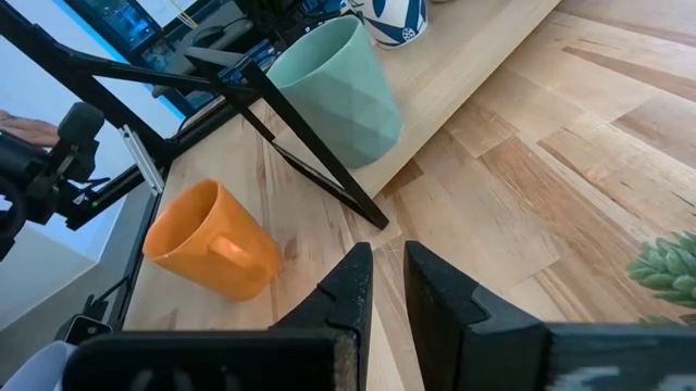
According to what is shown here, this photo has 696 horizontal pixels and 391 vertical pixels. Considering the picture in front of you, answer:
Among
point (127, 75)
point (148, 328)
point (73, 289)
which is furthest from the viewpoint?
point (73, 289)

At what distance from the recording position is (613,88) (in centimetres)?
28.6

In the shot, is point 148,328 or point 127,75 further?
point 127,75

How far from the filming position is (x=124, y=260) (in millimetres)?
533

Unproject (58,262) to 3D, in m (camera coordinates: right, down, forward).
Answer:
(-2.338, 0.521, 2.746)

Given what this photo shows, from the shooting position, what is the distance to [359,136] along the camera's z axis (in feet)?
0.936

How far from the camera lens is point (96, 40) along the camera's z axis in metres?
2.970

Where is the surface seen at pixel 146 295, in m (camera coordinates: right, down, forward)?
(-0.266, 0.127, 0.446)

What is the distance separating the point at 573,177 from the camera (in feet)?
0.836

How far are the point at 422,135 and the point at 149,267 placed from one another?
16.56 inches

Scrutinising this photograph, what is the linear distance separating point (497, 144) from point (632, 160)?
9.8 cm

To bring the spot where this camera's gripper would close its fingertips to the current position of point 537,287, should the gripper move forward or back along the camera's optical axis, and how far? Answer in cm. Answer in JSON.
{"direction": "forward", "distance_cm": 11.0}

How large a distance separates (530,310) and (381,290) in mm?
107

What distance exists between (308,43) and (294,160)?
5.27 inches

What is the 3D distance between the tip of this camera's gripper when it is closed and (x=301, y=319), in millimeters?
52

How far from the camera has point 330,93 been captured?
25.2 cm

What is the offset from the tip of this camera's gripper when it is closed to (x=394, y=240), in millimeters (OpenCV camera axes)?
(23, 19, 193)

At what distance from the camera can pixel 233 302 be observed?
35.5 cm

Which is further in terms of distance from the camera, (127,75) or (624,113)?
(127,75)

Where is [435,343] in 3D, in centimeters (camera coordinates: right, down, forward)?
(1.7, 3.1, 7.4)

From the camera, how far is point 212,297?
0.378 meters

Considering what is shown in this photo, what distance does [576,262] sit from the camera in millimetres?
217

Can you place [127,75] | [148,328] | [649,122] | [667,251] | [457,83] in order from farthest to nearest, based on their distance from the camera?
[127,75]
[148,328]
[457,83]
[649,122]
[667,251]

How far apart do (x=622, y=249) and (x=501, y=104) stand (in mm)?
181

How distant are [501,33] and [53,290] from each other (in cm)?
370.5

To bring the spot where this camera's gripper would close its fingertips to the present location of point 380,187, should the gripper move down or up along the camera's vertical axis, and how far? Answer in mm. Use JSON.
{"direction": "up", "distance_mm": 26}
